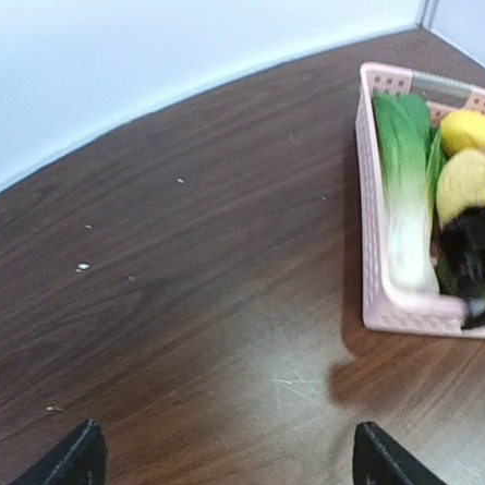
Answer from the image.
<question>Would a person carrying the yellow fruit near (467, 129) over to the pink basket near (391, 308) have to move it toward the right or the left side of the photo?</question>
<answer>Left.</answer>
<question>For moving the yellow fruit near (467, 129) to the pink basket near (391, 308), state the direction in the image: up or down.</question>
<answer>Down.</answer>
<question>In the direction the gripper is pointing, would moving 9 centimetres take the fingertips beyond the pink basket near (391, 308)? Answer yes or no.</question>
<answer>No.</answer>
